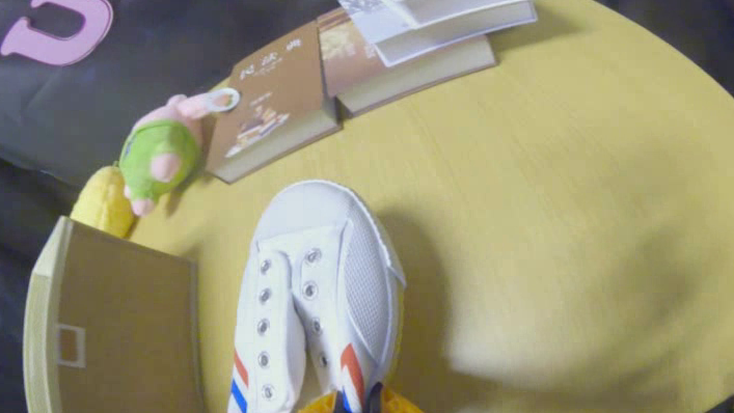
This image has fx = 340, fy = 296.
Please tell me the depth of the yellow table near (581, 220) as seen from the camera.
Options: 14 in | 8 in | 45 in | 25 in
8 in
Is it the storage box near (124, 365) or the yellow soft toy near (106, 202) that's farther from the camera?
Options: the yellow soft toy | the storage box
the yellow soft toy
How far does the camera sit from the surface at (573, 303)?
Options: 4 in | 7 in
7 in
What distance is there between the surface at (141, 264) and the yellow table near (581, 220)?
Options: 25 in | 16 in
16 in
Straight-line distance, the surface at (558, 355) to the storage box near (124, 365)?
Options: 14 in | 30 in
14 in
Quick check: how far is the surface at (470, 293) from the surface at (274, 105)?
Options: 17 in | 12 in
12 in
